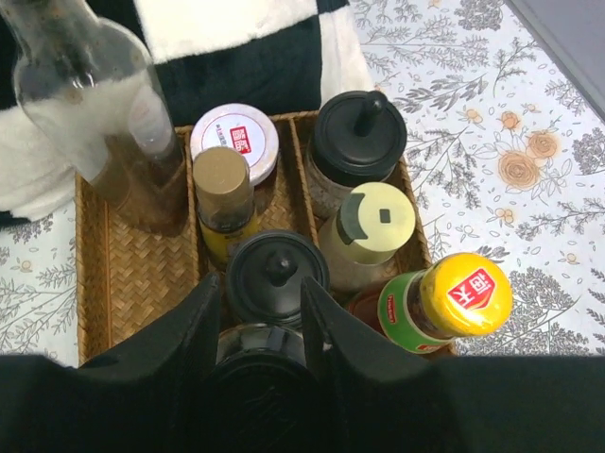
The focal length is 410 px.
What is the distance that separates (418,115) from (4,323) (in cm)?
42.1

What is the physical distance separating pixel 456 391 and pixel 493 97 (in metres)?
0.457

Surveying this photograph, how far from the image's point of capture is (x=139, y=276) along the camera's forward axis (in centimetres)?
33.6

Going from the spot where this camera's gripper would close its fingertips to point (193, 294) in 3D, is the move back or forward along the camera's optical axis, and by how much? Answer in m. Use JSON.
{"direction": "back", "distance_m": 0.030}

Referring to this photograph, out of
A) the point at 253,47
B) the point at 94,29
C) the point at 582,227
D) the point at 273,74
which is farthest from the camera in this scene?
the point at 582,227

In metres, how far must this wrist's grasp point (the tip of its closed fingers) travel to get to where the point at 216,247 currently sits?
0.140

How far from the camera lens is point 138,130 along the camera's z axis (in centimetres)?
21.0

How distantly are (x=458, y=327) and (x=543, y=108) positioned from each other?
14.44 inches

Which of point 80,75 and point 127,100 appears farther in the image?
point 127,100

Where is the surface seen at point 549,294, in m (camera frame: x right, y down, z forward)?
(0.214, 0.060, 0.369)

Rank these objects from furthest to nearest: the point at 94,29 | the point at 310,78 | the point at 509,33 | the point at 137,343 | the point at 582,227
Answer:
the point at 509,33, the point at 582,227, the point at 310,78, the point at 94,29, the point at 137,343

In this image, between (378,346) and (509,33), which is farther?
(509,33)

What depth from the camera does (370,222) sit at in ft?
0.842

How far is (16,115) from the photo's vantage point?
0.758ft

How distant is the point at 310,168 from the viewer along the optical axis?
11.86 inches

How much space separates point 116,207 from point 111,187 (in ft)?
0.157

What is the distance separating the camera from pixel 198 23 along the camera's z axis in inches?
10.17

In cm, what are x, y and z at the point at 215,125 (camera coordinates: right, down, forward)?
(-6.1, -7.0, 27.8)

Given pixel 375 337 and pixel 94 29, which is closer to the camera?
pixel 375 337

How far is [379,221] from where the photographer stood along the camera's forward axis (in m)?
0.257

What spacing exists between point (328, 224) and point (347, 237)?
0.035 metres

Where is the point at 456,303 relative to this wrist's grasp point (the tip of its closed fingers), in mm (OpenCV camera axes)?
(73, 9, 11)

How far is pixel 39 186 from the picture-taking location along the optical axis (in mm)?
295

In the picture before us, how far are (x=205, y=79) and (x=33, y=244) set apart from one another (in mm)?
213

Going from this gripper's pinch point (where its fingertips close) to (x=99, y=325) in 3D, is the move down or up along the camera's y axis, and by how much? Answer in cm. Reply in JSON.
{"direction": "down", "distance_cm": 5.6}

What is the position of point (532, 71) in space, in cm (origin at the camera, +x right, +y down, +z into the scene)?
(24.2, -16.4, 44.9)

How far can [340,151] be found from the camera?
0.878 ft
